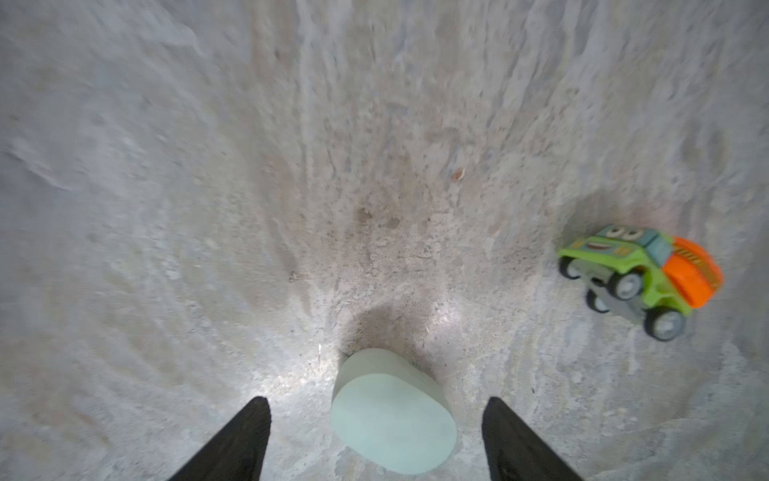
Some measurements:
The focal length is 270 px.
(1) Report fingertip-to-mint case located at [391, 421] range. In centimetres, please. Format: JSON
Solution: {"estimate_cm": 3}
